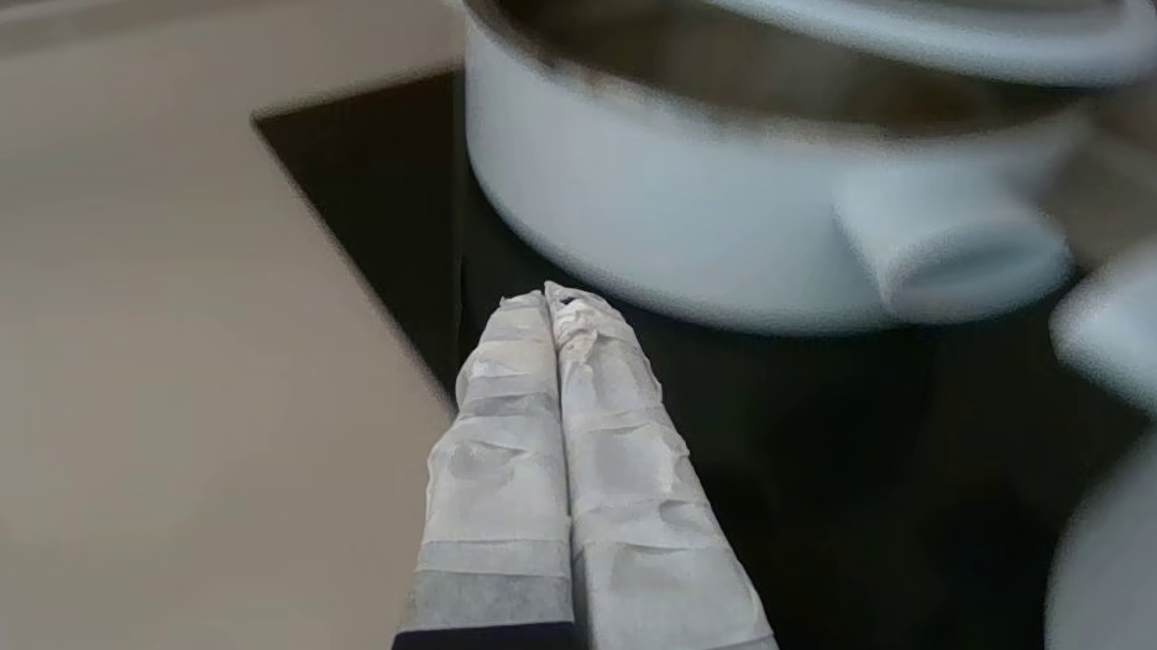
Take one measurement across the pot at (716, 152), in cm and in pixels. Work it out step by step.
Real size: about 27.2 cm
Edge pixels: (468, 77), (1068, 260)
Size in pixels = sqrt((1068 - 468)^2 + (260 - 77)^2) = 627 px
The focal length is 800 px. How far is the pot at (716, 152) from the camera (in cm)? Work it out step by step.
Distance = focal length * real size / size in pixels = 800 * 27.2 / 627 = 34.7 cm
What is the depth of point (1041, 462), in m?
0.313
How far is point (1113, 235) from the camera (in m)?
0.455
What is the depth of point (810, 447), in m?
0.320
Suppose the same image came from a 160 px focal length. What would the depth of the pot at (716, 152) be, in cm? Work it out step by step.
Distance = focal length * real size / size in pixels = 160 * 27.2 / 627 = 6.9 cm
